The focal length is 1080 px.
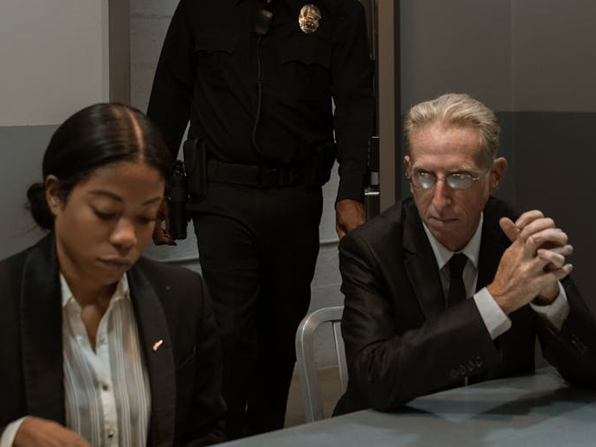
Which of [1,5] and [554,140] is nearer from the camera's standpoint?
[1,5]

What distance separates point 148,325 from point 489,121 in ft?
2.89

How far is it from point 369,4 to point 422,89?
336 mm

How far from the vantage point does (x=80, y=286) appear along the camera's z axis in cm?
180

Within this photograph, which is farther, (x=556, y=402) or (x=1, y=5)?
(x=1, y=5)

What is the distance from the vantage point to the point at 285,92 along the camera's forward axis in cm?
332

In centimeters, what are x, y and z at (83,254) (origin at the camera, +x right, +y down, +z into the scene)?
(-35, 5, 174)

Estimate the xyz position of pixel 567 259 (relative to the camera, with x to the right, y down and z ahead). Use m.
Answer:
(0.90, 0.12, 3.59)

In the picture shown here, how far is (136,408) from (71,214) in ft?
1.10

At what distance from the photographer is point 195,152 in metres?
3.30

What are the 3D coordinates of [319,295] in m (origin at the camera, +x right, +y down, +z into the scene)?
(0.10, 0.33, 4.97)

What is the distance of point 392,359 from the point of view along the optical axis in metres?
2.00

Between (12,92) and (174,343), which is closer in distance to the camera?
(174,343)

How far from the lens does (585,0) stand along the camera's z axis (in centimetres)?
340

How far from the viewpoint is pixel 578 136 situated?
3.47m

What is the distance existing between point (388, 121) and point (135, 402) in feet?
6.25

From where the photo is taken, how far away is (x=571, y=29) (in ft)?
11.3

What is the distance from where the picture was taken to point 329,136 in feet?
11.3

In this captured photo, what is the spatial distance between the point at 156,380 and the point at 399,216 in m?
0.75

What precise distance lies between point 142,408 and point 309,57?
5.88 feet

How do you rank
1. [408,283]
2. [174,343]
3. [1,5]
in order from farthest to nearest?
[1,5]
[408,283]
[174,343]

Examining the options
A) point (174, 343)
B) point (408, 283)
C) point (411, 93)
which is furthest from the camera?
point (411, 93)

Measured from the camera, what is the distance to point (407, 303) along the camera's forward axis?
87.5 inches
